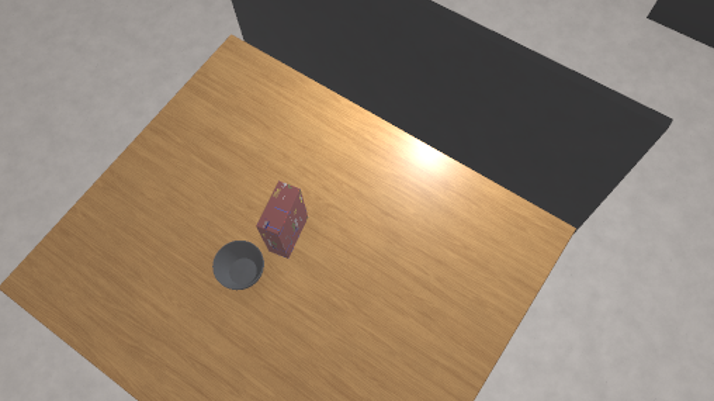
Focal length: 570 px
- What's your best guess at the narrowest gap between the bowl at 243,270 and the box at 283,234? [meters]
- 0.016 metres
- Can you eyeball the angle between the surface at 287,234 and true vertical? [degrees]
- 0 deg
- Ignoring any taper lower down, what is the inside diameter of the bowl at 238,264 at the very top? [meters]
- 0.100 metres
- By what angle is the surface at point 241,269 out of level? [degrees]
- 0 deg
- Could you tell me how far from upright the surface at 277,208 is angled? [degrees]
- 90 deg
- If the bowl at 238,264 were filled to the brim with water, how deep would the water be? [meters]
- 0.046 metres
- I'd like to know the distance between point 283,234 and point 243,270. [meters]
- 0.152 metres
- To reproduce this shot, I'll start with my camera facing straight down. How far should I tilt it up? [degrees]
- 25 deg
